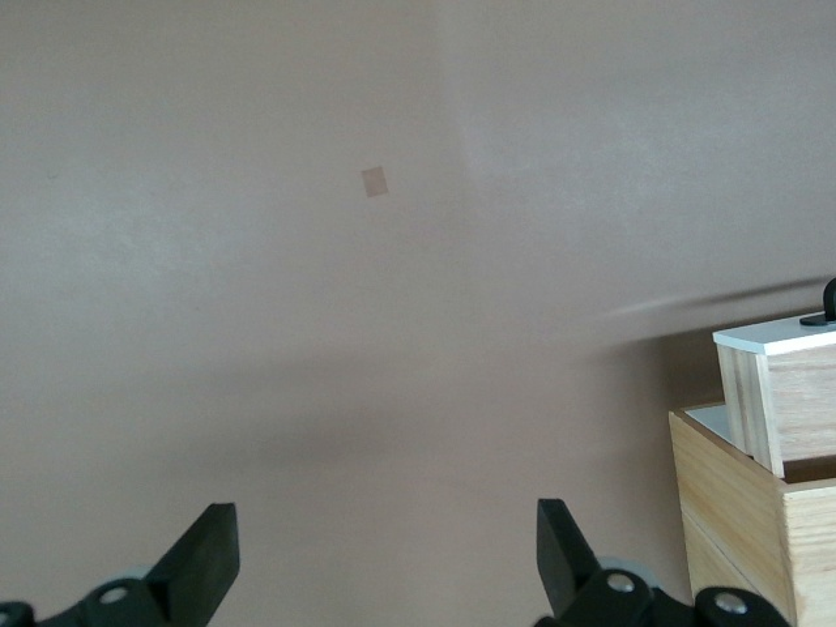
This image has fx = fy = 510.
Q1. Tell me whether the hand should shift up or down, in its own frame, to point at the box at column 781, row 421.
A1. down

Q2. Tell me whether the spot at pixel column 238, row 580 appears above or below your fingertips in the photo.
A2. below

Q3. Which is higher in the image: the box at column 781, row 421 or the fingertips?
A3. the box at column 781, row 421

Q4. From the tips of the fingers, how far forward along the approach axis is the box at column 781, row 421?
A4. 26.0 centimeters

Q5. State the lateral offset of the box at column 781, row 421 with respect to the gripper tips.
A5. 31.6 centimeters to the right

